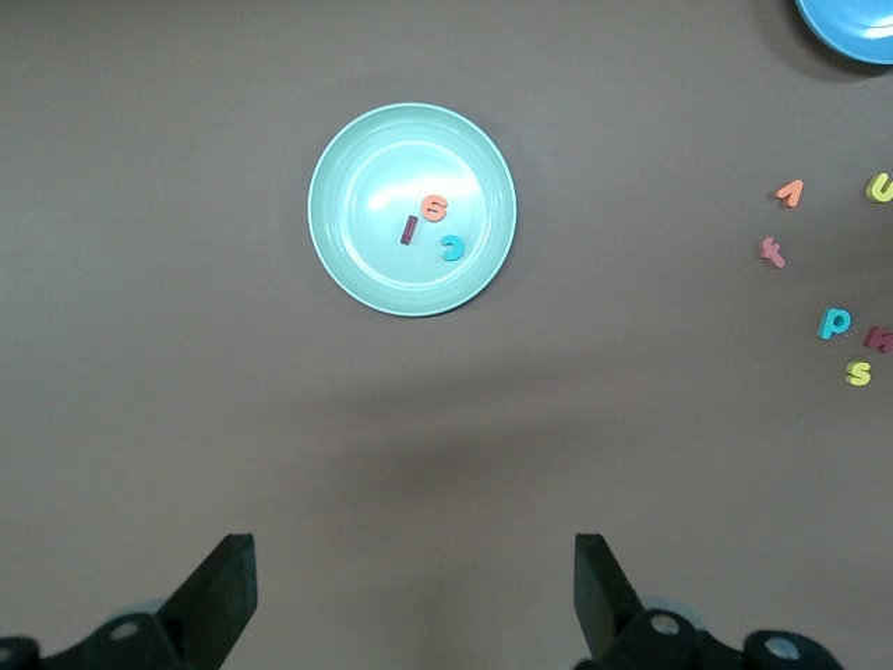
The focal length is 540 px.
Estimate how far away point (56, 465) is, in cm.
57.7
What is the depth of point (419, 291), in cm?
53.6
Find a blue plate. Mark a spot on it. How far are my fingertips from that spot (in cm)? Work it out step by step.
Where the fingertips would meet: pixel (416, 545), depth ~ 16.4 cm
Blue plate: pixel (408, 152), depth ~ 51.8 cm
Ahead = object depth - fingertip depth = 51.8 - 16.4 = 35.4 cm
Right of the fingertips ~ -3.1 cm
Down from the fingertips ~ -24.3 cm
Distance = sqrt(ahead**2 + right**2 + down**2) = sqrt(35.4**2 + (-3.1)**2 + (-24.3)**2) = 43.0 cm
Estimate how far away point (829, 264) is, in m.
0.544
